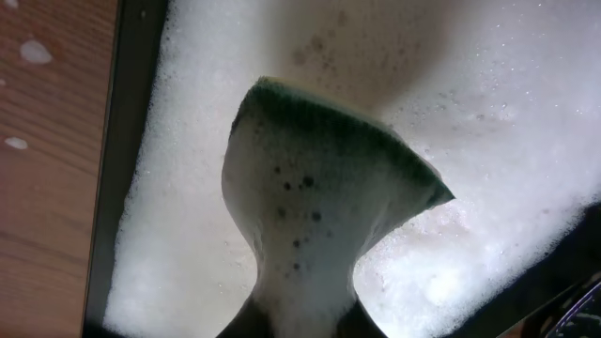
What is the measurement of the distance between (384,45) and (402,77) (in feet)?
0.042

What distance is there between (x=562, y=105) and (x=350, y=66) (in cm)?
7.4

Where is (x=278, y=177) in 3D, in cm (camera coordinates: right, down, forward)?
(-0.6, 0.2, 7.0)

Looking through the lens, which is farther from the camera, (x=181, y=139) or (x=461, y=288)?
(x=461, y=288)

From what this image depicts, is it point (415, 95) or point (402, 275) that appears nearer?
point (415, 95)

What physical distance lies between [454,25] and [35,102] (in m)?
0.175

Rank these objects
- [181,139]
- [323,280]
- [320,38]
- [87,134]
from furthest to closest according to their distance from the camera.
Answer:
1. [87,134]
2. [181,139]
3. [320,38]
4. [323,280]

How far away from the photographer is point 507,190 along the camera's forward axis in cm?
12.2

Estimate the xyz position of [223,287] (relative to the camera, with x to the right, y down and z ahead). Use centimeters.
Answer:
(-4.2, 6.3, 16.2)

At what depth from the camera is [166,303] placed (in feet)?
0.562

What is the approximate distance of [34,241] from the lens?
0.183 metres

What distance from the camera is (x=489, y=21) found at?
92 millimetres

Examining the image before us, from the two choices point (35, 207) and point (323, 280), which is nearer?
point (323, 280)

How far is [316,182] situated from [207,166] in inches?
2.84

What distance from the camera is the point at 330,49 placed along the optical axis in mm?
101

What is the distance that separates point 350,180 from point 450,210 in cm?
8.2

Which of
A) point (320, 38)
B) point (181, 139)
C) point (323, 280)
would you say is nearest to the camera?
point (323, 280)

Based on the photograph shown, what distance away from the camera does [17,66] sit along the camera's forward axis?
0.424ft

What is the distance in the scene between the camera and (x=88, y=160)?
0.500 feet

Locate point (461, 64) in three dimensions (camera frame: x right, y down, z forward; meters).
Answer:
(0.052, -0.035, 0.100)

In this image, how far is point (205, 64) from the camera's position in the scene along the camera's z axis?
104 mm

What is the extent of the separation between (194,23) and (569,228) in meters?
0.167

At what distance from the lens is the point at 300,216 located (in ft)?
0.228
